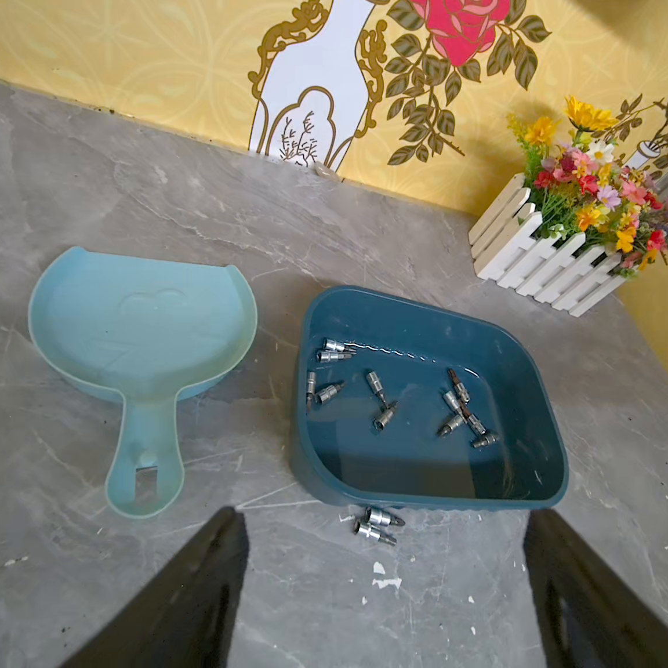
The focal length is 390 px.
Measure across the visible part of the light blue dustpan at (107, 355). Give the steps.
Physical span ≈ 11.5 cm
Edge pixels: (28, 317), (190, 396)
Apparent span = √((190 - 28)² + (396 - 317)²) = 180 px
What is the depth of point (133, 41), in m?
0.392
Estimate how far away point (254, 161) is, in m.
0.477
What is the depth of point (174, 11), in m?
0.382
